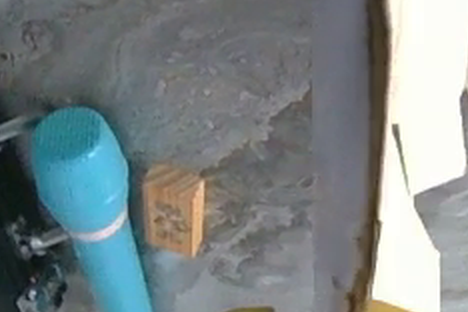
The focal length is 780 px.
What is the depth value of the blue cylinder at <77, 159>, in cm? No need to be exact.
37 centimeters.
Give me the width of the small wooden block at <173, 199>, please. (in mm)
Roughly 34 millimeters.
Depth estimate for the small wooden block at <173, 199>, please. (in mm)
About 406 millimeters from the camera.
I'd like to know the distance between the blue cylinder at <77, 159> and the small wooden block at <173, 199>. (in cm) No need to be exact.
Roughly 6 centimeters in a straight line.
